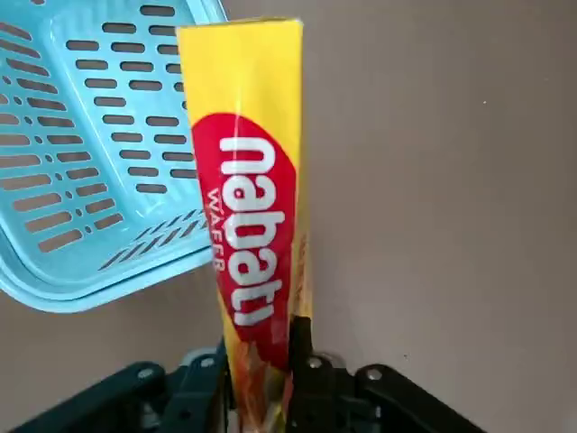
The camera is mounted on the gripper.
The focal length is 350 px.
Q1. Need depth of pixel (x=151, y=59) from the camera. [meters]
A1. 0.39 m

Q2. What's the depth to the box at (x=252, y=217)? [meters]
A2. 0.09 m

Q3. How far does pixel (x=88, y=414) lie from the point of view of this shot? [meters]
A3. 0.09 m

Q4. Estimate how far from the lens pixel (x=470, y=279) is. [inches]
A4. 18 in

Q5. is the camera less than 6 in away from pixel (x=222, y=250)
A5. Yes

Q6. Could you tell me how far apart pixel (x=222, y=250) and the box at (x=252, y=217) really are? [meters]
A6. 0.01 m

